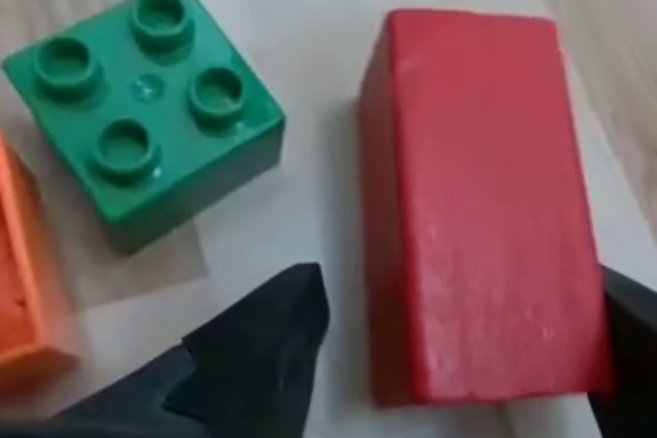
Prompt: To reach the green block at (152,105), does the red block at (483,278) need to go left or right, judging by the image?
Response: left

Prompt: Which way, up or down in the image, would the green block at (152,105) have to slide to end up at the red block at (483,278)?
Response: down

